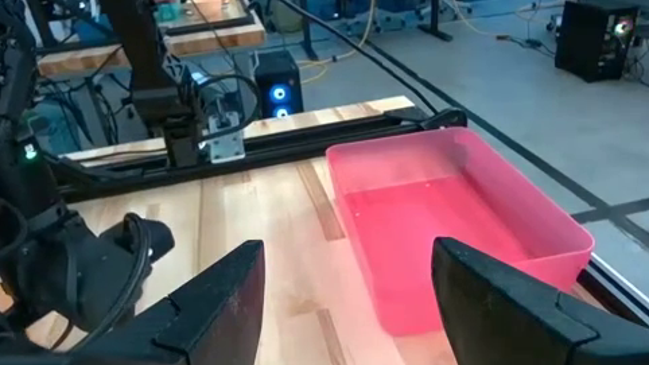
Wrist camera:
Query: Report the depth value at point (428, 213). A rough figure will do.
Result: Approximately 0.55 m.
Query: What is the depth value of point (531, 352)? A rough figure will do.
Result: Approximately 0.07 m.
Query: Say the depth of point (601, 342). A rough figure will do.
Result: Approximately 0.06 m.
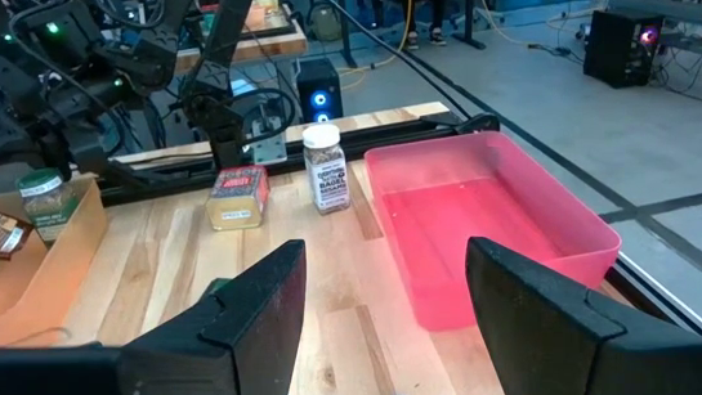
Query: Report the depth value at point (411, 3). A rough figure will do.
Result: Approximately 3.92 m.
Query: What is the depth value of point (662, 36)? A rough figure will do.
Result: Approximately 2.85 m.
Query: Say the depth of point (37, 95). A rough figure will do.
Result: Approximately 0.45 m.
